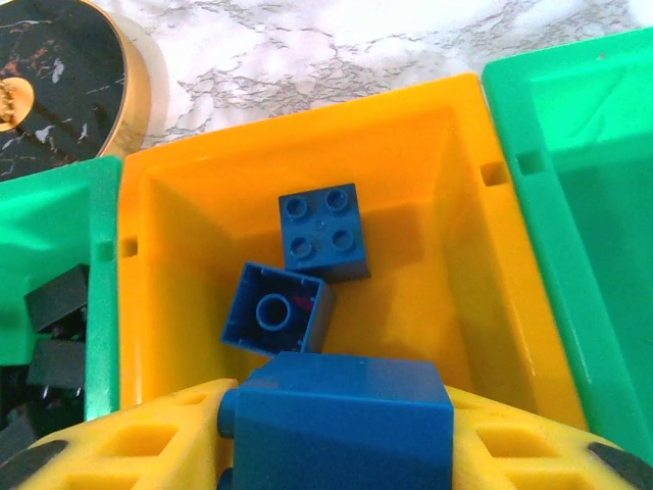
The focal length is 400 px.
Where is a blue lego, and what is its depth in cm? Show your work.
Location: (316, 421)
Edge pixels: (217, 421), (452, 421)
Apparent span = 452 - 217 = 235 px
Physical span ≈ 4.3 cm
Distance = focal length · physical span / apparent span = 400 · 4.3 / 235 = 7.3 cm
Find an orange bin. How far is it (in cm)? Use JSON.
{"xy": [454, 296], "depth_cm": 17.3}
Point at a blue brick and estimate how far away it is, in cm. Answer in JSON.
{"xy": [282, 308], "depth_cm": 15.5}
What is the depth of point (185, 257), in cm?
14.3
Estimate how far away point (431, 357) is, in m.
0.171
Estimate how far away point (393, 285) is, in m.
0.182
